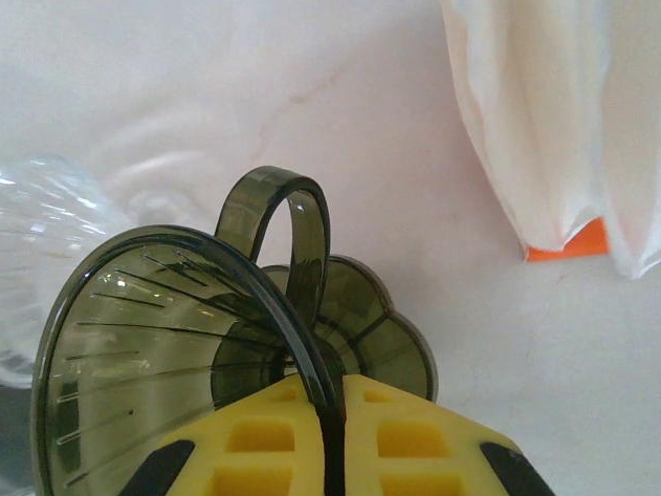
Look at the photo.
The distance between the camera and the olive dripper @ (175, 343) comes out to 13.4 cm.
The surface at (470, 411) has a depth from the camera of 19.4 cm.
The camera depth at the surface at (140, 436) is 12.8 cm.
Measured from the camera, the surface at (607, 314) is 17.7 cm away.
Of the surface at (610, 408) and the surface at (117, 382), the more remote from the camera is the surface at (610, 408).
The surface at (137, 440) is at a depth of 12.7 cm.
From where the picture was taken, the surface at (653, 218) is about 14.5 cm away.
